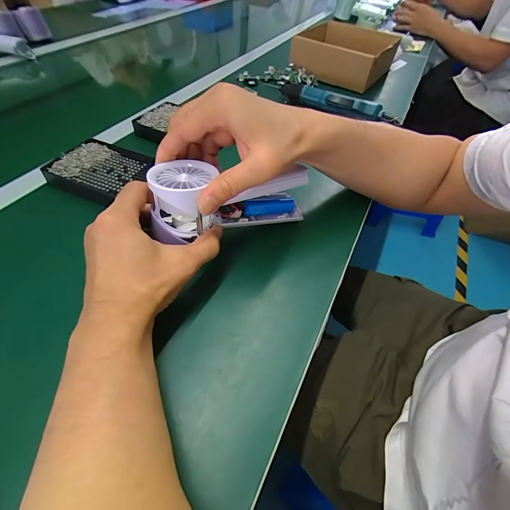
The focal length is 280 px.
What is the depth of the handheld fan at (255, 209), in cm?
29.4
